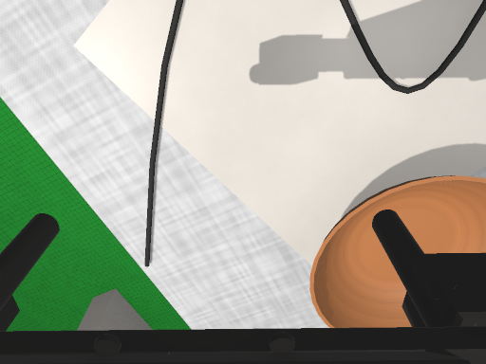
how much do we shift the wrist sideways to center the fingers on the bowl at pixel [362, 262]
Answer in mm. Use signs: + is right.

110

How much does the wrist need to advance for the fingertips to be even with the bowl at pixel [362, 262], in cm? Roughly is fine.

12

